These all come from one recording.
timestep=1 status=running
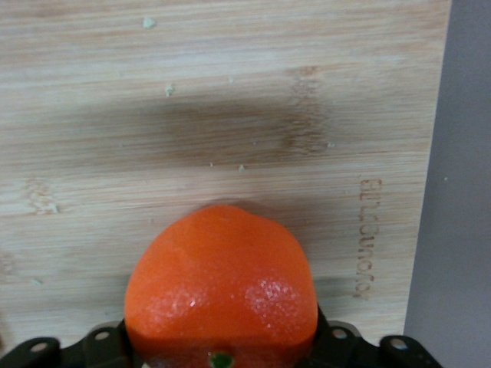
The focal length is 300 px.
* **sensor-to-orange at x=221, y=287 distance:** 9.8 centimeters
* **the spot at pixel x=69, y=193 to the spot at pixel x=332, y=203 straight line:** 12.1 centimeters
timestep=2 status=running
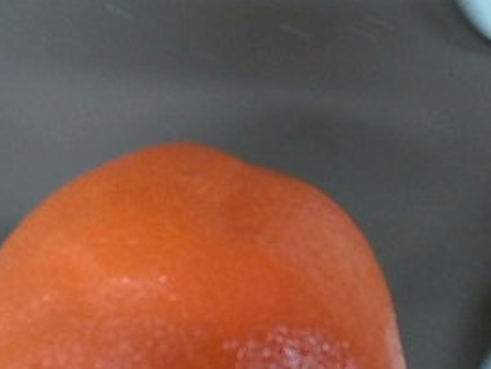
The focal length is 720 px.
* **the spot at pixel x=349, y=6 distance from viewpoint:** 21.4 centimeters
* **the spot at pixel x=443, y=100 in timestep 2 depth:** 22.6 centimeters
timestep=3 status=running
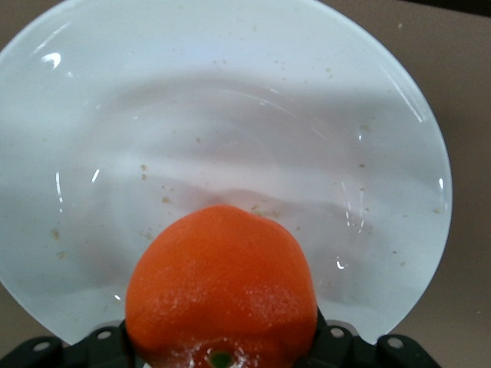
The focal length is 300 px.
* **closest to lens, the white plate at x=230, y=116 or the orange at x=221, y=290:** the orange
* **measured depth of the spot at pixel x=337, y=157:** 15.1 centimeters
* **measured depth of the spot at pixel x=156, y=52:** 12.5 centimeters
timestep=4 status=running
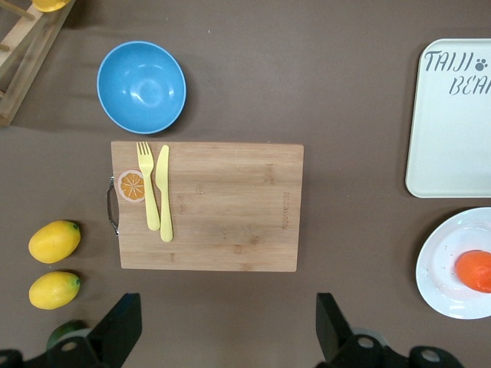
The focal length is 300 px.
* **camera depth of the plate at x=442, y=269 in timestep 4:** 56.5 centimeters
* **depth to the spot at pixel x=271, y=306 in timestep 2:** 10.0 centimeters
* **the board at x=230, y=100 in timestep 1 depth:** 12.1 centimeters
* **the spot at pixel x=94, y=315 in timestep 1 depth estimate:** 16.1 centimeters
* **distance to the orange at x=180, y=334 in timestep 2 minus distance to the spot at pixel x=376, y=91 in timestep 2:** -12.8 centimeters
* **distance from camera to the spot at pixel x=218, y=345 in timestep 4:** 60.4 centimeters
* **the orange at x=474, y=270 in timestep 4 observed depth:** 52.1 centimeters
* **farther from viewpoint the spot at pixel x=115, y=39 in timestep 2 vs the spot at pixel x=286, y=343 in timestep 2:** the spot at pixel x=115, y=39 in timestep 2
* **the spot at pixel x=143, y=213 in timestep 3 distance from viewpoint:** 16.6 centimeters
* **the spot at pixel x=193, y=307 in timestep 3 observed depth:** 9.5 centimeters
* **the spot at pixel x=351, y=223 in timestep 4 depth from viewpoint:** 54.9 centimeters
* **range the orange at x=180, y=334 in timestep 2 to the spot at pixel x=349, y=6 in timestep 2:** 14.3 centimeters
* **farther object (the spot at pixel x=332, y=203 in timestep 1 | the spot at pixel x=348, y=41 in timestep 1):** the spot at pixel x=332, y=203 in timestep 1
